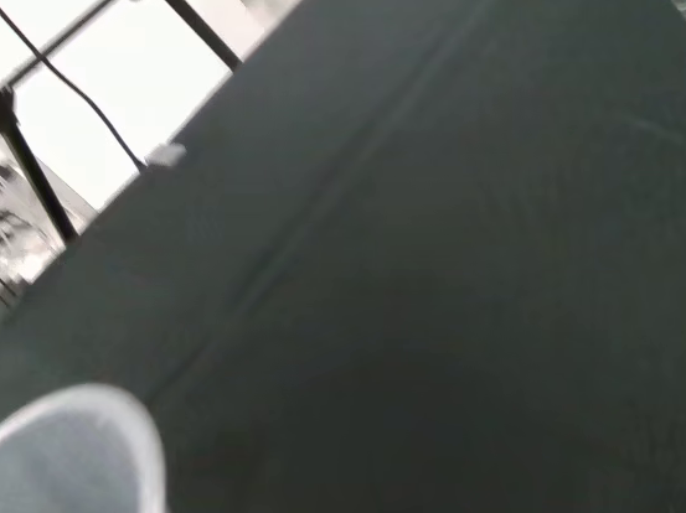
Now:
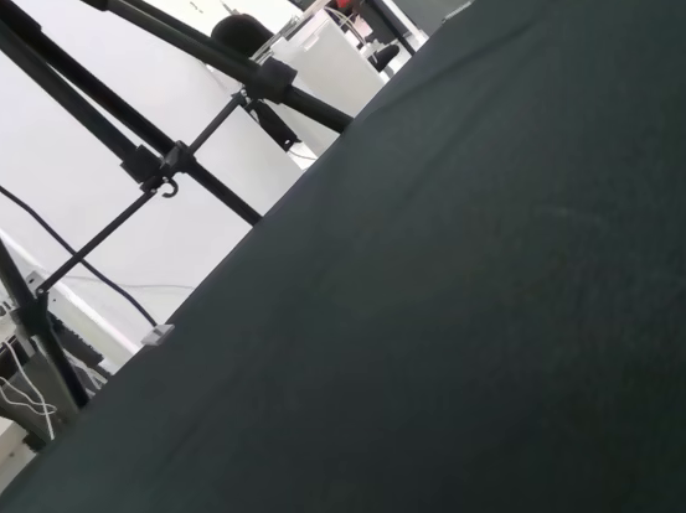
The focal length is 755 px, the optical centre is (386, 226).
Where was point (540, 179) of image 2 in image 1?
[611, 84]
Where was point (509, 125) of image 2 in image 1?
[562, 16]
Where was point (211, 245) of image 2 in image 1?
[111, 33]
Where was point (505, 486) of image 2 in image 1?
[631, 340]
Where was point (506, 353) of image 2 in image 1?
[610, 240]
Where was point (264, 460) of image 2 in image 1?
[370, 294]
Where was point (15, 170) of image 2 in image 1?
out of view
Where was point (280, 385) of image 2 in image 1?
[362, 231]
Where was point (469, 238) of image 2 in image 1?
[544, 127]
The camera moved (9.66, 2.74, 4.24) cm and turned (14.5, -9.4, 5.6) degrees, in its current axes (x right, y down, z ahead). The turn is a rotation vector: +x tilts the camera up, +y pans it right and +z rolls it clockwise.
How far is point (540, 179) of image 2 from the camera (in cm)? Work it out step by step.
In image 1: (611, 84)
Lens distortion: small
With the camera's turn undone = (611, 84) rotated by (-14.5, 9.4, -5.6) degrees = (742, 246)
Shift in x = 742 - 540 = 202 px
Pixels from centre = 742 - 386 = 356 px
Depth = (focal length * move right - pixels from centre * move ahead) / shift = (755 * 9.66 - 356 * 4.24) / 202 = (7293.3 - 1509.44) / 202 = 5783.86 / 202 = 28.6 cm
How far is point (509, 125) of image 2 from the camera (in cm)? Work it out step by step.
In image 1: (562, 16)
Lens distortion: small
With the camera's turn undone = (562, 16) rotated by (-14.5, 9.4, -5.6) degrees = (676, 185)
Shift in x = 676 - 509 = 167 px
Pixels from centre = 676 - 386 = 290 px
Depth = (focal length * move right - pixels from centre * move ahead) / shift = (755 * 9.66 - 290 * 4.24) / 167 = (7293.3 - 1229.6) / 167 = 6063.7 / 167 = 36.3 cm
